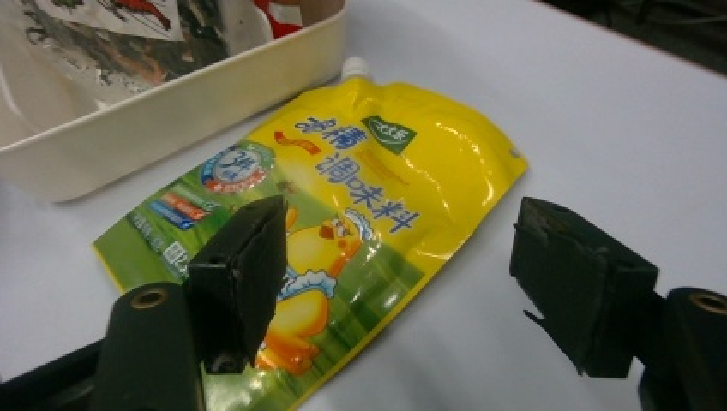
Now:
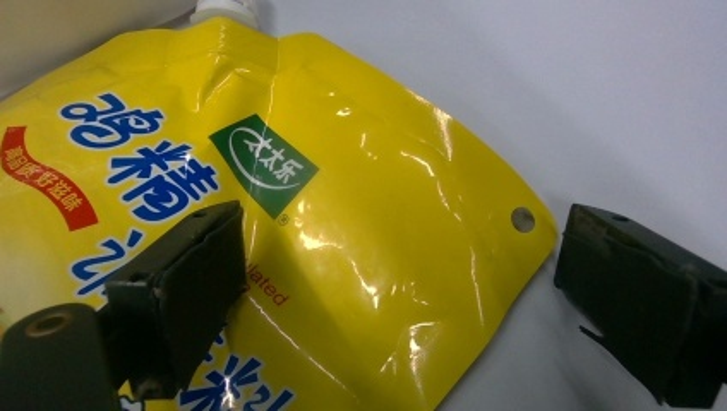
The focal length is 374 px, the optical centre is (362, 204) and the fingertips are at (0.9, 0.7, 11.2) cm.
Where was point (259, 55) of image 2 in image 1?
[376, 93]
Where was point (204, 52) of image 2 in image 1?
[349, 92]
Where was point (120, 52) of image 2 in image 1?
[308, 99]
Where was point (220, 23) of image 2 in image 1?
[354, 79]
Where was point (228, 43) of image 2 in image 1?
[360, 87]
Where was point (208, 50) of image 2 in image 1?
[350, 91]
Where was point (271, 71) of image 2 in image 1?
[382, 99]
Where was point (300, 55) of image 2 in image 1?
[396, 92]
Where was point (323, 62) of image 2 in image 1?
[408, 93]
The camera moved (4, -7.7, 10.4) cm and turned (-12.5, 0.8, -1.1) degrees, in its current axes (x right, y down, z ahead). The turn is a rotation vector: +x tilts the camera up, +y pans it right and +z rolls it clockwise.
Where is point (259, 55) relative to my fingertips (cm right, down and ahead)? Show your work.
Same point in image 1: (376, 93)
Lens distortion: small
Without the rotation = (376, 93) rotated by (12.5, -0.8, 1.1) degrees = (375, -3)
Disparity in x = 375 - 259 = 116 px
Pixels from centre = 375 - 362 = 13 px
Depth = (focal length * move right - pixels from centre * move ahead) / disparity = (374 * 4 - 13 * 10.4) / 116 = (1496 - 135.2) / 116 = 1360.8 / 116 = 11.7 cm
Right of the camera = (x - centre x) * depth / focal length = (259 - 362) * 11.7 / 374 = -3.2 cm
Down from the camera = (y - centre y) * depth / focal length = (55 - 204) * 11.7 / 374 = -4.7 cm
Offset = (right, down, depth) - fingertips = (-3.2, -4.7, 11.7) - (0.9, 0.7, 11.2) = (-4.1, -5.4, 0.5) cm
Would the fingertips close on that exact spot? no
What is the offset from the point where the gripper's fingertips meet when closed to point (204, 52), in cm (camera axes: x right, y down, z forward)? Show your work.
Same point in image 1: (349, 92)
Lens distortion: small
Without the rotation = (349, 92) rotated by (12.5, -0.8, 1.1) degrees = (345, -5)
Disparity in x = 345 - 204 = 141 px
Pixels from centre = 345 - 362 = -17 px
Depth = (focal length * move right - pixels from centre * move ahead) / disparity = (374 * 4 - (-17) * 10.4) / 141 = (1496 - (-176.8)) / 141 = 1672.8 / 141 = 11.9 cm
Right of the camera = (x - centre x) * depth / focal length = (204 - 362) * 11.9 / 374 = -5.0 cm
Down from the camera = (y - centre y) * depth / focal length = (52 - 204) * 11.9 / 374 = -4.8 cm
Offset = (right, down, depth) - fingertips = (-5.0, -4.8, 11.9) - (0.9, 0.7, 11.2) = (-5.9, -5.5, 0.7) cm
Would the fingertips close on that exact spot? no
